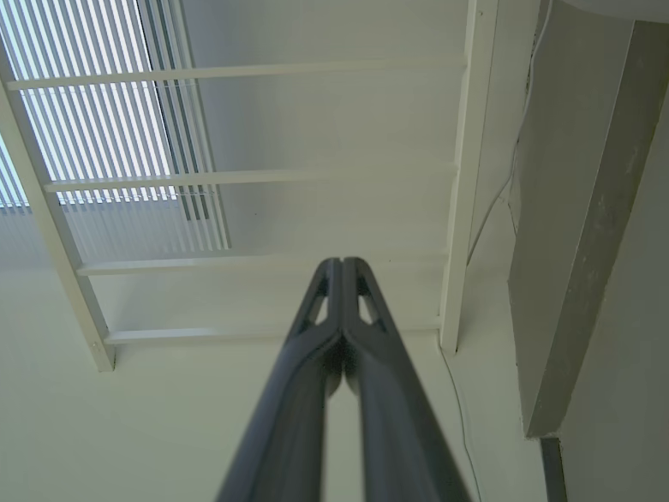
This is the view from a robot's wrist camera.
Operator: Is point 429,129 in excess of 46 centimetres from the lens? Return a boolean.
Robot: True
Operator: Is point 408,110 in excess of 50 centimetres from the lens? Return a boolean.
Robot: True
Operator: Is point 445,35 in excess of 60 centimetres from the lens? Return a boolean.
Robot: True
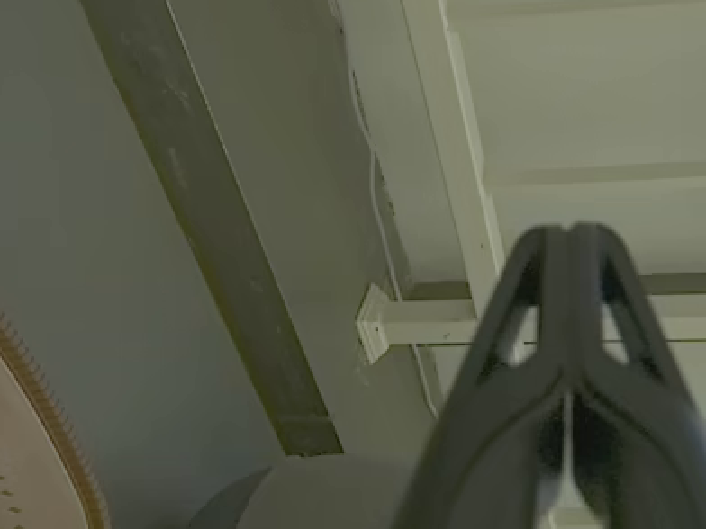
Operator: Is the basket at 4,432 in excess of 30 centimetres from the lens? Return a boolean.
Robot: True
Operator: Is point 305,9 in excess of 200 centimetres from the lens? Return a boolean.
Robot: False
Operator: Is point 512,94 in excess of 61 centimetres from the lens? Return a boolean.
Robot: True
